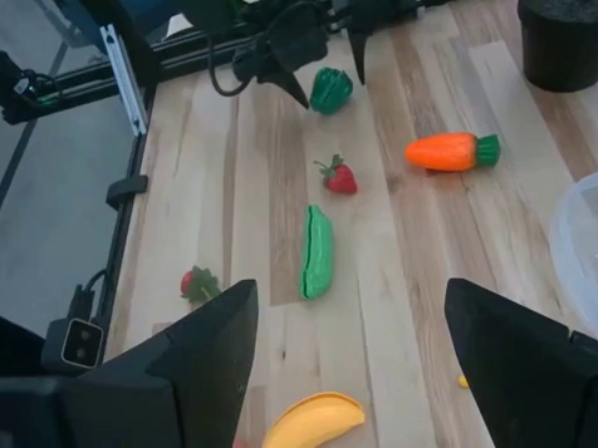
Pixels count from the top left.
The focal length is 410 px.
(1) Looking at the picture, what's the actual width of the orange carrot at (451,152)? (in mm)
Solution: around 36mm
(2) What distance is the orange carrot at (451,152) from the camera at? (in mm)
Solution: around 405mm
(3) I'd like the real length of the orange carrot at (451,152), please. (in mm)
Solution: around 90mm
